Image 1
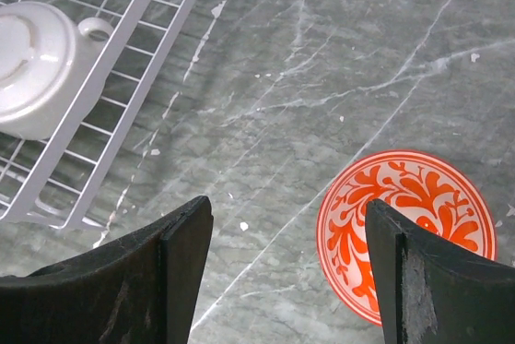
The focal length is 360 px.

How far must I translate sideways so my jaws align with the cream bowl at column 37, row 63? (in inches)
7.6 inches left
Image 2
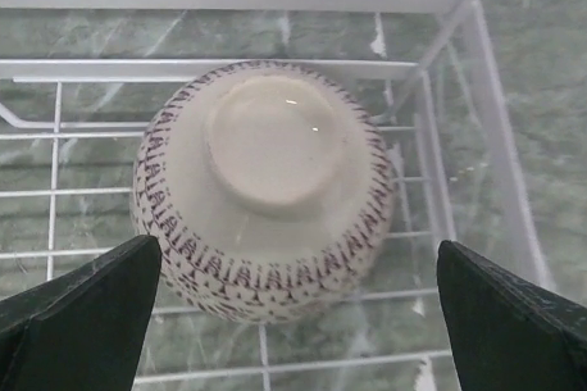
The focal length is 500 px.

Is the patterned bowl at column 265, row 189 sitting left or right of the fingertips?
left
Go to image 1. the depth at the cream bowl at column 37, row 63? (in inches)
10.4 inches
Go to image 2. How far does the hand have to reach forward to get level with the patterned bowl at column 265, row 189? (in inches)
1.0 inches
